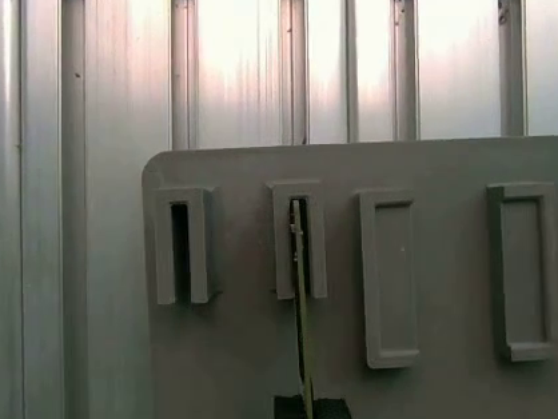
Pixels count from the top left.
Can you tell how far pixel (x=275, y=66) is from the camera? Answer in cm.
Answer:
19.1 centimetres.
Can you tell how far pixel (x=421, y=276) is from the camera? Answer in cm.
Answer:
18.4 centimetres.
Can you tell how far pixel (x=449, y=375) is from the camera? Answer in cm.
Answer:
18.4 centimetres.
Can you tell how far pixel (x=491, y=75) is from the camera? Answer in cm.
Answer:
19.3 centimetres.
